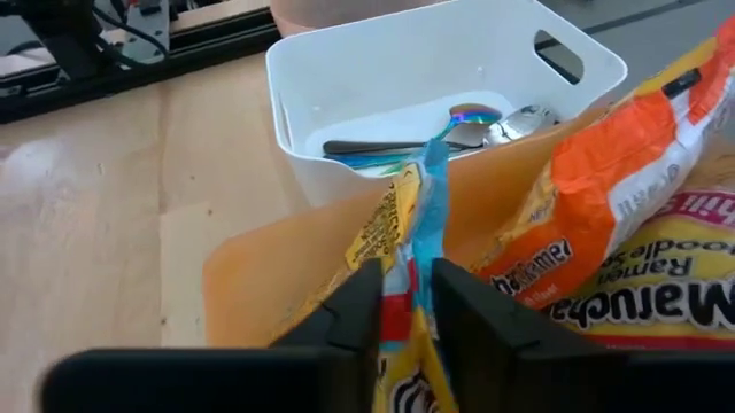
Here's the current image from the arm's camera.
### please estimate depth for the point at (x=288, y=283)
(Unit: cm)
Approximately 17.0 centimeters.

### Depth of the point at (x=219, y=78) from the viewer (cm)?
Its depth is about 40.2 centimeters.

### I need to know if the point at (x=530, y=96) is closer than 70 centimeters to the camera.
yes

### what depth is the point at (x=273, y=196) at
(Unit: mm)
Close to 279 millimeters.

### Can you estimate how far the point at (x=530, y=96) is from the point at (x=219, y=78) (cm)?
Roughly 31.5 centimeters in a straight line.

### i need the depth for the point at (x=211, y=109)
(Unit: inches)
Around 14.4 inches.

